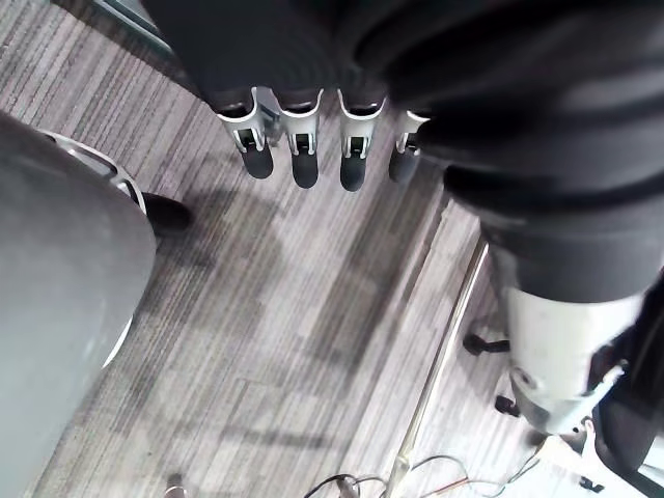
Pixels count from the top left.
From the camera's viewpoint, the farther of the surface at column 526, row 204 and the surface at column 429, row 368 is the surface at column 429, row 368.
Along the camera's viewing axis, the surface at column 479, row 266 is 694 millimeters out.
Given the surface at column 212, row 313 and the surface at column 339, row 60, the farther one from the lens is the surface at column 212, row 313.
